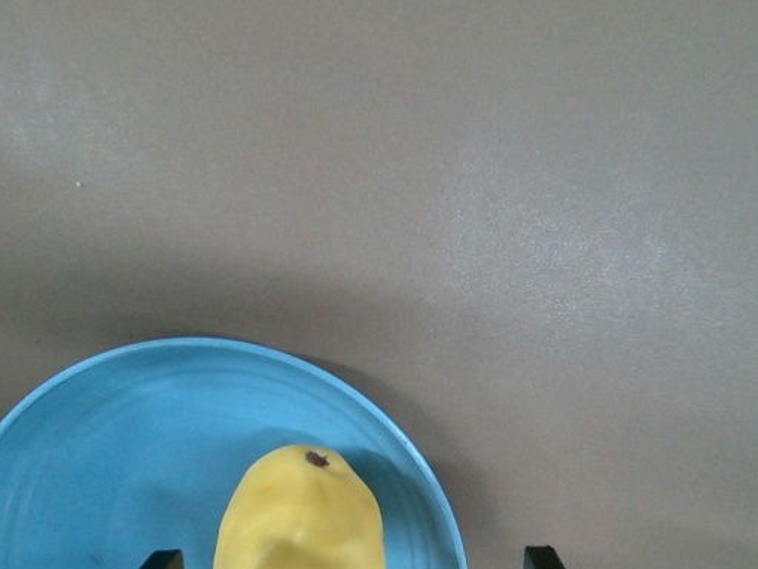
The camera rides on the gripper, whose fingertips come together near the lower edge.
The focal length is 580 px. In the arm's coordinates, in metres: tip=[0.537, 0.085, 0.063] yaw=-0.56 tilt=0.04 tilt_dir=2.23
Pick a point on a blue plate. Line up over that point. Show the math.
Blue plate: at (118, 463)
Going straight down, the gripper lands at: (360, 551)
Gap right in the picture ≈ -0.100 m
Gap up in the picture ≈ 0.012 m
Picture right, in the arm's axes = (cos(yaw), sin(yaw)) = (cos(-0.56), sin(-0.56)) = (0.847, -0.531)
Picture up, in the arm's axes = (-sin(yaw), cos(yaw)) = (0.531, 0.847)
Move = gap right * picture right + gap up * picture up = -0.100 * (0.847, -0.531) + 0.012 * (0.531, 0.847) = (-0.078, 0.063) m
Target = tip + move = (0.537, 0.085) + (-0.078, 0.063) = (0.459, 0.148) m
Length of the move = sqrt((-0.078)^2 + 0.063^2) = 0.100 m
Lined up to begin with (within 0.02 m)? 0.100 >= 0.02, so no
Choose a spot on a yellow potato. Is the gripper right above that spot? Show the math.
Yellow potato: at (300, 553)
Going straight down, the gripper lands at: (360, 551)
Gap right in the picture ≈ -0.017 m
Gap up in the picture ≈ 0.002 m
Picture right, in the arm's axes = (cos(yaw), sin(yaw)) = (cos(-0.56), sin(-0.56)) = (0.847, -0.531)
Picture up, in the arm's axes = (-sin(yaw), cos(yaw)) = (0.531, 0.847)
Move = gap right * picture right + gap up * picture up = -0.017 * (0.847, -0.531) + 0.002 * (0.531, 0.847) = (-0.013, 0.011) m
Target = tip + move = (0.537, 0.085) + (-0.013, 0.011) = (0.524, 0.096) m
Length of the move = sqrt((-0.013)^2 + 0.011^2) = 0.017 m
Lined up (within 0.02 m)? 0.017 < 0.02, so yes
